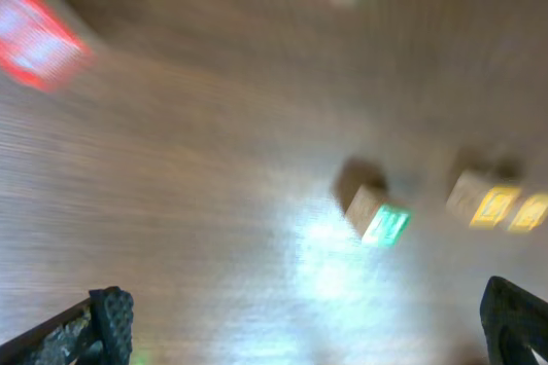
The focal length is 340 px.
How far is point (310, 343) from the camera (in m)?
0.333
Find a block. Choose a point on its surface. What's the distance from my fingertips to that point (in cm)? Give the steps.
Where the fingertips would meet: pixel (292, 304), depth ~ 9.5 cm
Block: pixel (376, 215), depth ~ 25.3 cm
Forward = object depth - fingertip depth = 25.3 - 9.5 = 15.8 cm
Right of the fingertips ~ 6.2 cm
Down from the fingertips ~ -1.2 cm
Straight-line distance = sqrt(forward**2 + right**2 + down**2) = sqrt(15.8**2 + 6.2**2 + (-1.2)**2) = 17.0 cm
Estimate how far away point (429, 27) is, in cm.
21.1
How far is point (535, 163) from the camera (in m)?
0.298
